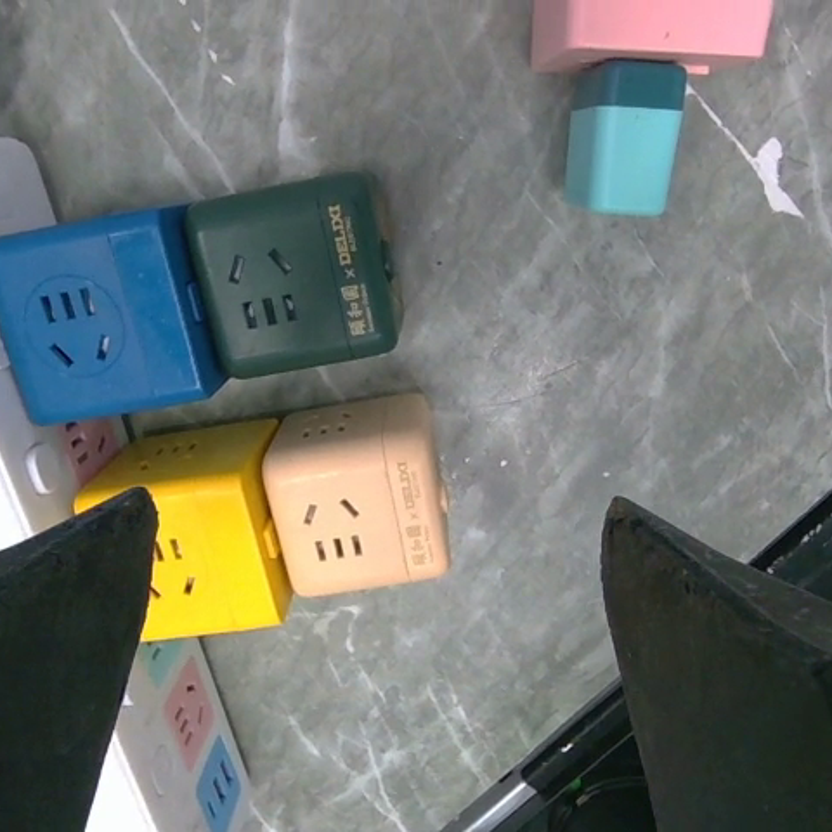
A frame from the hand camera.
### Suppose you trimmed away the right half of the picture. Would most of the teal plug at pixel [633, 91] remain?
No.

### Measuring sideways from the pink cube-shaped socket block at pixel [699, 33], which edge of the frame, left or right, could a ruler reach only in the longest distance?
Left.

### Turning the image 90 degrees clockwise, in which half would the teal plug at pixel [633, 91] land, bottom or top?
Bottom.

